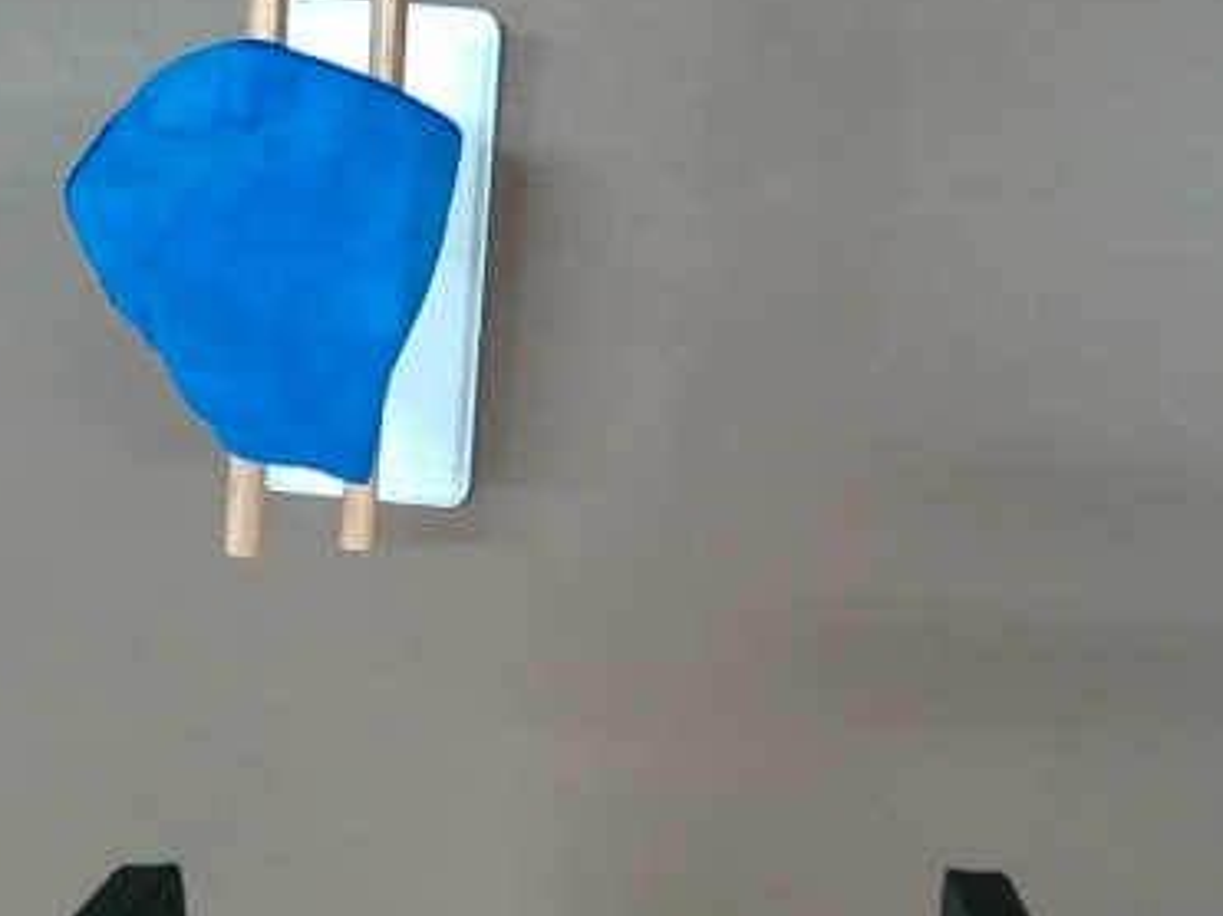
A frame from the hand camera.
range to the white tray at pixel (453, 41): 60.9 centimetres
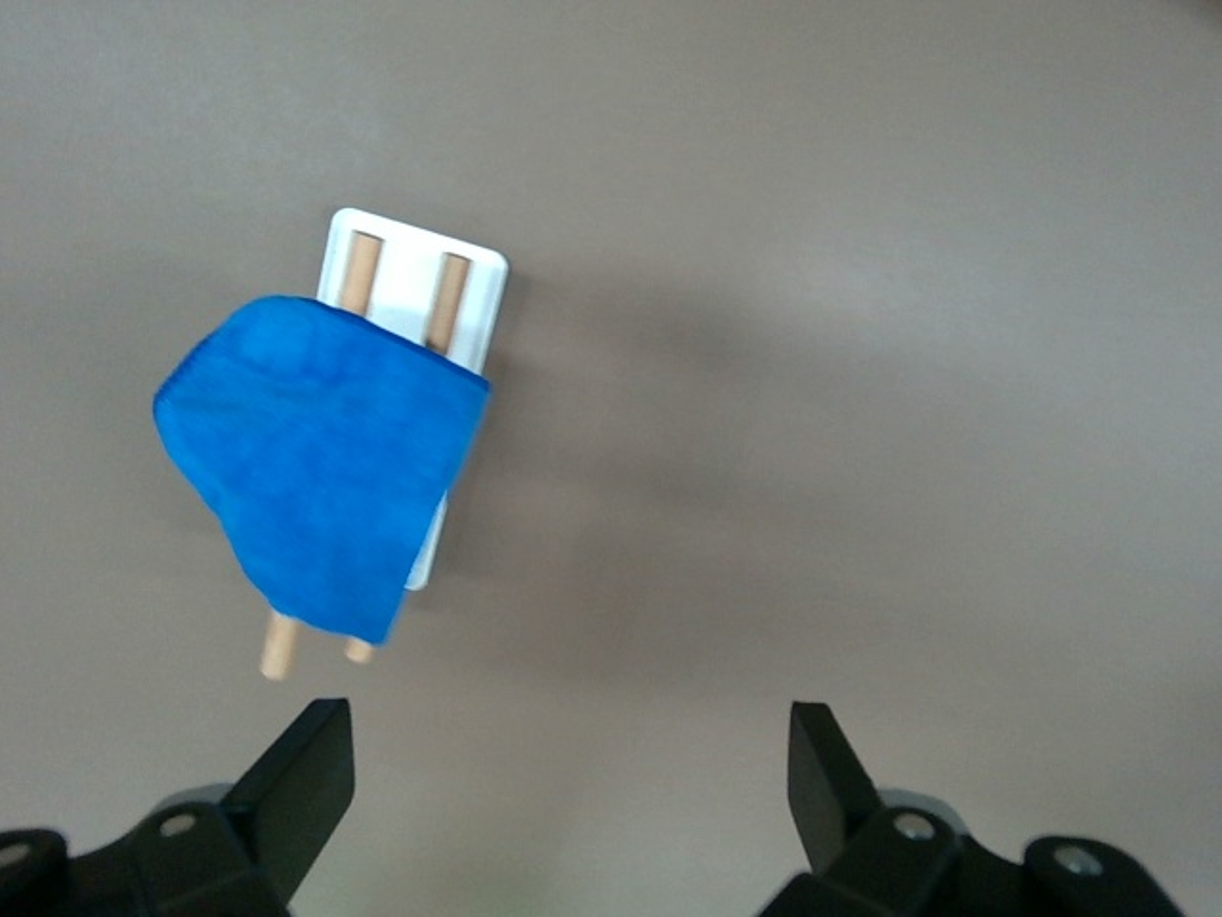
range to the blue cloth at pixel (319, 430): 34.1 centimetres
